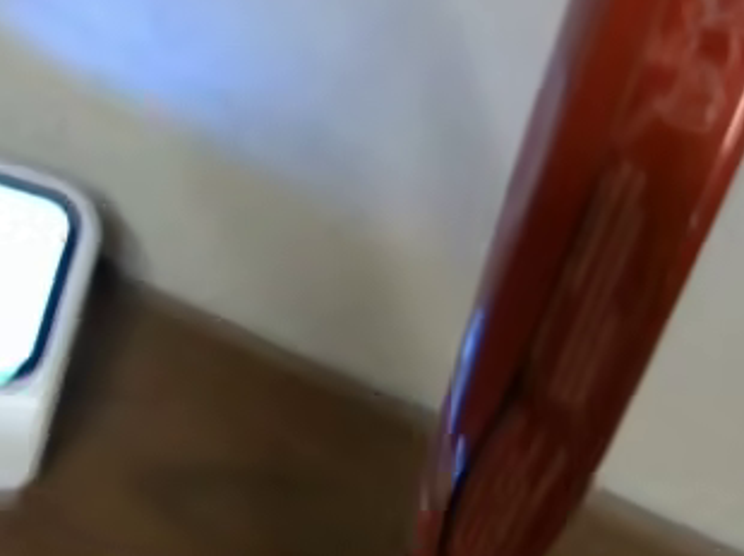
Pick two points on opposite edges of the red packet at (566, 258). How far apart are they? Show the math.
True size ≈ 1.8 cm
Endpoints: (500, 228), (671, 306)
Size in the image = √((671 - 500)² + (306 - 228)²) = 188 px
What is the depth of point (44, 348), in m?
0.310
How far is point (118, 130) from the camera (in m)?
0.340
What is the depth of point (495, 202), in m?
0.337
